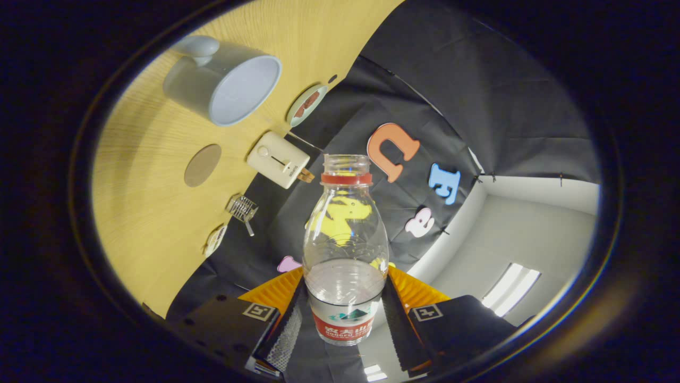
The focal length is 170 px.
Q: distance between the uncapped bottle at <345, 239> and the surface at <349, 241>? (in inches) It's about 0.1in.
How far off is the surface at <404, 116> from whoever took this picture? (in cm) Around 86.3cm.
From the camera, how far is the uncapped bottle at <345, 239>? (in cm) About 10.0cm.
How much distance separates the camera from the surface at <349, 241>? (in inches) Depth: 3.9in.
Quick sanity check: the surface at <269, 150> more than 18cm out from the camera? yep
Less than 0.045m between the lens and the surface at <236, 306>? nope
